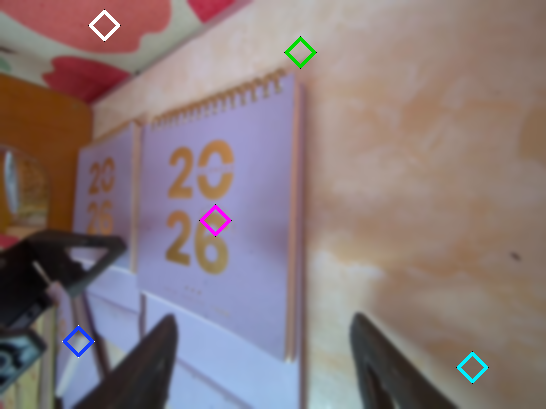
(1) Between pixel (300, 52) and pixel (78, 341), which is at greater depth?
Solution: Pixel (78, 341)
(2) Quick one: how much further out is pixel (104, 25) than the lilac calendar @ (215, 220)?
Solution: 2.8 in
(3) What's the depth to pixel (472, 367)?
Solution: 3.6 in
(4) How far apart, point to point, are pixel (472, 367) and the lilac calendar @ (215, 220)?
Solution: 5.3 in
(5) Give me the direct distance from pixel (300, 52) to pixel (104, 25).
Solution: 8.9 in
